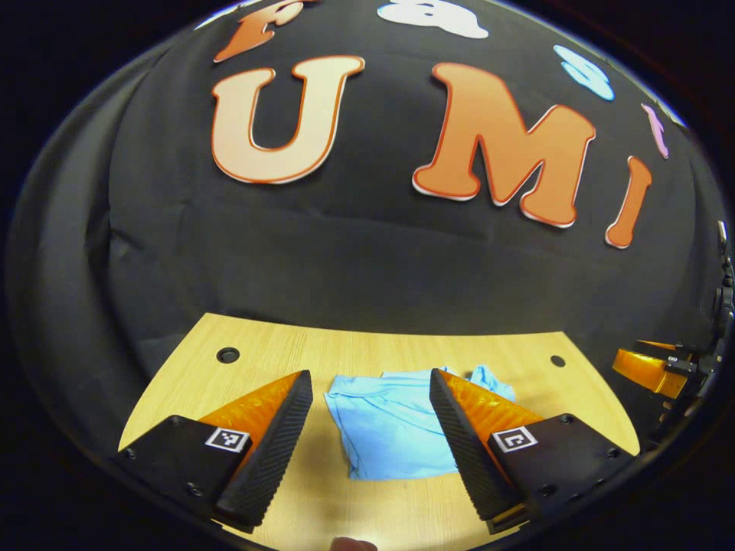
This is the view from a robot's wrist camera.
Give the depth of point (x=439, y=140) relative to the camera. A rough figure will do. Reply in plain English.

Around 35 cm.

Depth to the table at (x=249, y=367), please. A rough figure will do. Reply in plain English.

That's 44 cm.

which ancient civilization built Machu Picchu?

The Inca

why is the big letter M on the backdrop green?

The big M isn't green, it's orange.

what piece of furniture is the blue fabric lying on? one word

Table

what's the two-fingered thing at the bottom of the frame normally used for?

It's a gripper, used for grasping and picking up objects.

